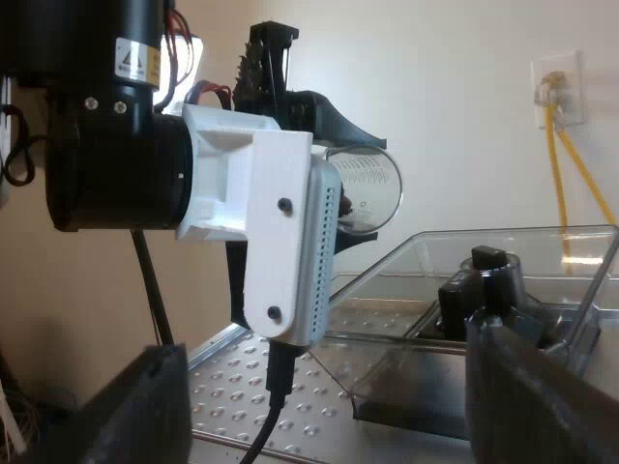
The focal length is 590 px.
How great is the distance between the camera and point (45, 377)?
8.227 feet

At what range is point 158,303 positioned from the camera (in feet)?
4.170

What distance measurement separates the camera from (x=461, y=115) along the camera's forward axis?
43.64 inches

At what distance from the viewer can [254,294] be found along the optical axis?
248 mm

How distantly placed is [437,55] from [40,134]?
0.956m

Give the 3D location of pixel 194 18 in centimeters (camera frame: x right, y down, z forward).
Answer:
(-29.2, -53.1, 141.0)

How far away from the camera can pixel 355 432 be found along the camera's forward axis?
0.308 m

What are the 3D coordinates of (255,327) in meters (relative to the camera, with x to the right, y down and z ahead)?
(-0.026, 0.036, 0.248)

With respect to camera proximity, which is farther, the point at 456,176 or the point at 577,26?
the point at 456,176

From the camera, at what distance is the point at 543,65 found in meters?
1.007

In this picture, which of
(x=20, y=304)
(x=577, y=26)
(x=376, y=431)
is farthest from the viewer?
(x=20, y=304)

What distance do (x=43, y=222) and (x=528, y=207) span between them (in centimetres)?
173.9

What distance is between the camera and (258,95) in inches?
12.41

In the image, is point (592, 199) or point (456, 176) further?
point (456, 176)

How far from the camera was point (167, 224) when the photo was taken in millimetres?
280

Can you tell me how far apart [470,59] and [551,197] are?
0.944ft

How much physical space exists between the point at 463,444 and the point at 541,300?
0.140 meters

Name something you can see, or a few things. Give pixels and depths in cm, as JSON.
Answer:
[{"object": "hopper", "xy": [405, 319], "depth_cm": 38.3}]
